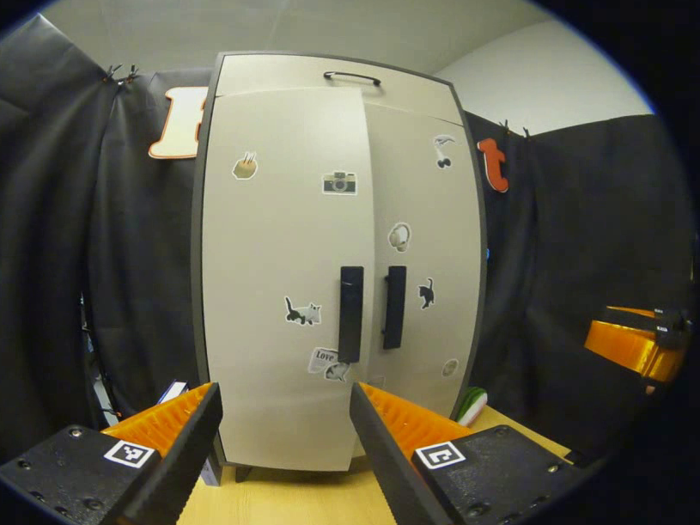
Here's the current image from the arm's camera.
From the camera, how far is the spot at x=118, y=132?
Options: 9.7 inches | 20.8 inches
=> 20.8 inches
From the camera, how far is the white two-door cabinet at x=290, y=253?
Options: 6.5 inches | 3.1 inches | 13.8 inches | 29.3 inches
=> 13.8 inches
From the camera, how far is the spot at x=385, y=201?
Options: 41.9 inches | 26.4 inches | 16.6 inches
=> 16.6 inches
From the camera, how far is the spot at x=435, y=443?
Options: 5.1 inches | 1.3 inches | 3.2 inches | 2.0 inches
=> 3.2 inches
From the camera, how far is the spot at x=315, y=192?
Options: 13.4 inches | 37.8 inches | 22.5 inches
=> 13.4 inches
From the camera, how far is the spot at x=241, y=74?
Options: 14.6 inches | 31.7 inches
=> 14.6 inches
